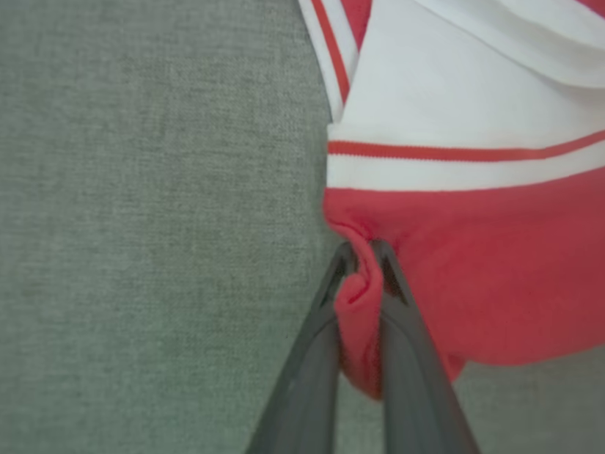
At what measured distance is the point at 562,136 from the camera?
0.120 meters

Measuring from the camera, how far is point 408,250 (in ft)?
0.368

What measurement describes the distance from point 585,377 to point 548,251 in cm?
5.4

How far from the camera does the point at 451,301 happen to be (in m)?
0.110

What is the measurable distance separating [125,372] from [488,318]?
0.115 meters

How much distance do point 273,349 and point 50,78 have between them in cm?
10.8

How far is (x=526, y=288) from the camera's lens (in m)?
0.113

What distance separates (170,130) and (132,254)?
0.131 ft

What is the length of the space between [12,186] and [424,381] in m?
0.125

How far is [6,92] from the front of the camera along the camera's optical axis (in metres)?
0.119

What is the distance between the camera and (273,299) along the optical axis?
114mm

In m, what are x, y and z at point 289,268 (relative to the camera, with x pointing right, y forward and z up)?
(-0.004, 0.115, -0.013)

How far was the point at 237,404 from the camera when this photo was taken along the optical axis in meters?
0.111

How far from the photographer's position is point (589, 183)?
116 millimetres

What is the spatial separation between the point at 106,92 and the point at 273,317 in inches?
3.43

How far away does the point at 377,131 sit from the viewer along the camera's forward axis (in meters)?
0.119

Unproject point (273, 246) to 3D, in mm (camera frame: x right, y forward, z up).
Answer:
(-9, 116, -6)

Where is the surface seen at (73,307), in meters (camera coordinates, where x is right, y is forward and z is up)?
(-0.066, 0.112, -0.024)
